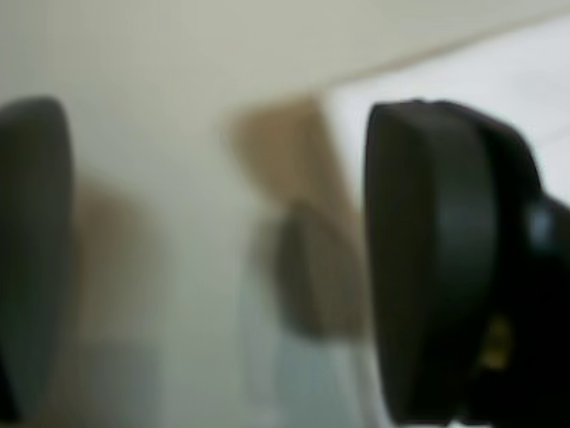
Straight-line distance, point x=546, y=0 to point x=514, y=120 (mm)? They're about 29 mm apart.
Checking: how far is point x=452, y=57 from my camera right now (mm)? About 192 mm from the camera.
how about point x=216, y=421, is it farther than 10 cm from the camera yes
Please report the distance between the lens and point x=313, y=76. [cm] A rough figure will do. Its depth is about 20 cm.
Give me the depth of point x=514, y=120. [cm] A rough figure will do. Maybe 19 cm.
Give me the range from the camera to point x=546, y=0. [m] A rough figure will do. Around 0.19 m.
